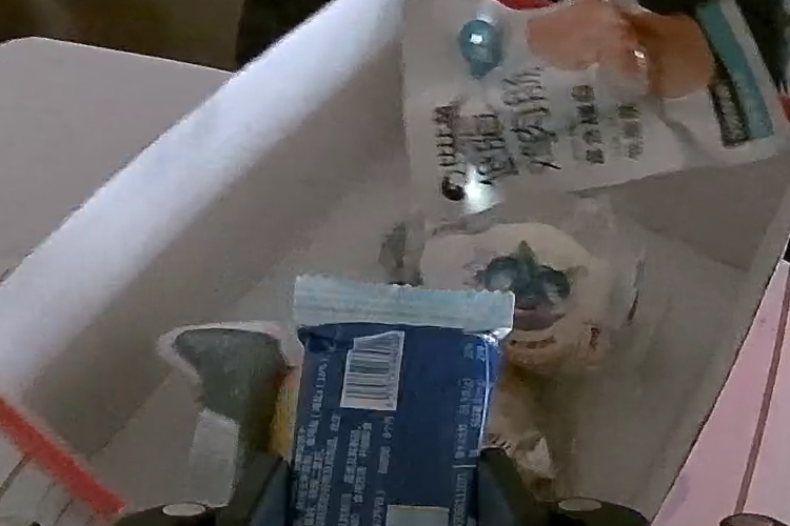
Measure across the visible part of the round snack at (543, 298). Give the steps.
Actual size ≈ 6.7 cm
Endpoints: (475, 234), (602, 355)
Size in pixels = √((602 - 475)² + (355 - 234)²) = 175 px
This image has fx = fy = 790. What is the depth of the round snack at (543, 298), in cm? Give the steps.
Distance from the camera = focal length × actual size / size in pixels = 790 × 6.7 / 175 = 30.2 cm
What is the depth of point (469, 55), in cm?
21.9
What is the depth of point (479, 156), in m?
0.221
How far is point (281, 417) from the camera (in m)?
0.267
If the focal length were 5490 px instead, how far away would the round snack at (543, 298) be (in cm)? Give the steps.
Distance from the camera = focal length × actual size / size in pixels = 5490 × 6.7 / 175 = 210.2 cm
